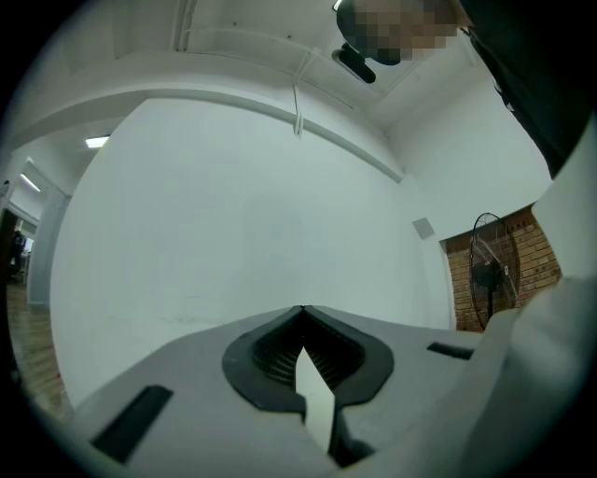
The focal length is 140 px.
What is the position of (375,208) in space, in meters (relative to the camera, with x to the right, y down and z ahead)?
(0.512, -0.200, 0.868)

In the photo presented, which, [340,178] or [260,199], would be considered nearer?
[260,199]

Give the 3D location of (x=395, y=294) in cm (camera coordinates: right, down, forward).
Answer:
(58.0, 33.7, 71.5)

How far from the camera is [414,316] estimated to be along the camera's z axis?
762 mm

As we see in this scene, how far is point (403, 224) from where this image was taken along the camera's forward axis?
1023mm

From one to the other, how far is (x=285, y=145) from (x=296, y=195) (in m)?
0.331

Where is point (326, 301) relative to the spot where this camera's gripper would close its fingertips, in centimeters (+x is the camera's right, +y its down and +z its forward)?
(9.9, 18.8, 39.9)

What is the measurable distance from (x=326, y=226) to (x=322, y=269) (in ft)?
0.637

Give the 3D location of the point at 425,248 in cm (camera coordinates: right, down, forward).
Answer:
(123.1, 10.1, 109.6)

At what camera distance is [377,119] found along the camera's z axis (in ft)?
4.660

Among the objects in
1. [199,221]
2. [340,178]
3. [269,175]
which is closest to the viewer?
[199,221]

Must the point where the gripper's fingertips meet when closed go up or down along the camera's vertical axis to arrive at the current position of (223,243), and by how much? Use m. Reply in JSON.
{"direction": "up", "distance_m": 0.038}

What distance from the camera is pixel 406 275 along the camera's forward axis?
32.43 inches

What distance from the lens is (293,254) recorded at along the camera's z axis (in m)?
0.510

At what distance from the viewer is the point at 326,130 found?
83.3cm

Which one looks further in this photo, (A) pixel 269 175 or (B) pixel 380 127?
(B) pixel 380 127

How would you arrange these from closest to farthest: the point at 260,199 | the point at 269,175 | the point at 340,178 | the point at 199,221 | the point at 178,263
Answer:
the point at 178,263, the point at 199,221, the point at 260,199, the point at 269,175, the point at 340,178

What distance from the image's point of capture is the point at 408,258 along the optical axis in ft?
2.963

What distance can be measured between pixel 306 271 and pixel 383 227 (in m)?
0.661

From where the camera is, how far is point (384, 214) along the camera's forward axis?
90.9 centimetres

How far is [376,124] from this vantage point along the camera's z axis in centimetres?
146.8

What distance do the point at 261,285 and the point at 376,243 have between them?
2.191ft

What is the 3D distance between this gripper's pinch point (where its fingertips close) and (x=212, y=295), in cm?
37.6

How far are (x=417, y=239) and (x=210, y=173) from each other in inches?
63.33

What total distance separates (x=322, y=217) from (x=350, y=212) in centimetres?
20.7

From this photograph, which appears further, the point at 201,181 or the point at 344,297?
the point at 344,297

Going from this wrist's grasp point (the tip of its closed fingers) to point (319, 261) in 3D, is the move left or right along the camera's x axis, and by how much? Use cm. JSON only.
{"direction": "right", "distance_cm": 7.3}
